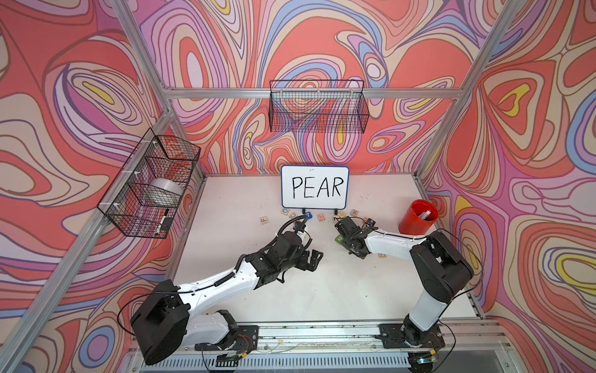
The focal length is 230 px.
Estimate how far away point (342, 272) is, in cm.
89.1
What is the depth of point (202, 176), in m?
1.238
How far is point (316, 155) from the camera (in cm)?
118.0
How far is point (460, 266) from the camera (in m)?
0.497
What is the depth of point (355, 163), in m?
1.213
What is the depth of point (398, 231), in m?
1.009
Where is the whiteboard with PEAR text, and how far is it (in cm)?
(310, 187), 102.4 cm
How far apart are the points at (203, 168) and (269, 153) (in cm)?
37.5
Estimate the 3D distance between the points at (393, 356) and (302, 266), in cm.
40.4
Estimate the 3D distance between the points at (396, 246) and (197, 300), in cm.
46.9
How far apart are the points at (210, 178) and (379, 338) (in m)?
1.061
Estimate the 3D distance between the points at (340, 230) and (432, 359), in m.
0.481
